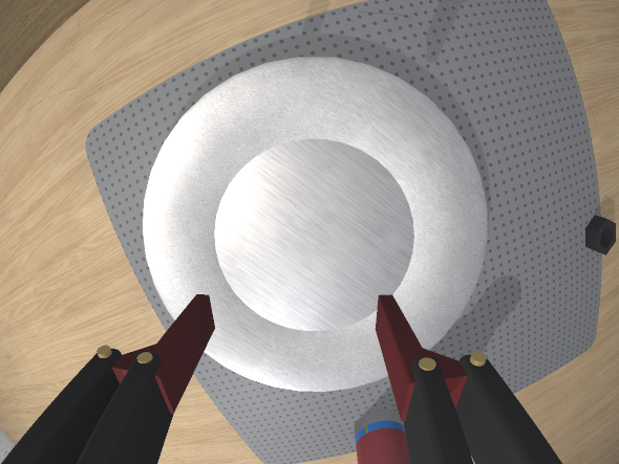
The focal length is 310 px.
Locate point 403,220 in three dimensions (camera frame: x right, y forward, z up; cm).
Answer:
(6.5, 20.9, 0.8)

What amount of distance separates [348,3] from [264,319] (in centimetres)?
24.4

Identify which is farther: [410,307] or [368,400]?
[368,400]

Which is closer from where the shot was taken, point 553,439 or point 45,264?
point 45,264

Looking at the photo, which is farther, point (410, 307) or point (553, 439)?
point (553, 439)

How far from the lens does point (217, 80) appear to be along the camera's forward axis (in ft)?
0.633

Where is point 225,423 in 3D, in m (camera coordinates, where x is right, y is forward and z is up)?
(-0.089, 0.272, -0.199)

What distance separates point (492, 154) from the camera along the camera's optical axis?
0.198 m

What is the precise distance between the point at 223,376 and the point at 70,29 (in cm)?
35.2

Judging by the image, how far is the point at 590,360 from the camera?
0.809 feet

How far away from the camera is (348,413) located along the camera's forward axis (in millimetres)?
260

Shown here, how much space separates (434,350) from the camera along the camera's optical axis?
24.0 centimetres

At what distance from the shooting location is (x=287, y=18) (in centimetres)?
18.1

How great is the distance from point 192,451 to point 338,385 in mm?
225

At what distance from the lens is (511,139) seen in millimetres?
194

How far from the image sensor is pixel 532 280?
0.726 feet

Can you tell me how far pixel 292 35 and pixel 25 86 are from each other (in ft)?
0.888

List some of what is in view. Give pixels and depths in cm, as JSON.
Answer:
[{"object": "nut", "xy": [596, 232], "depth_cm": 19.2}, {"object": "plate", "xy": [315, 219], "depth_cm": 21.1}]
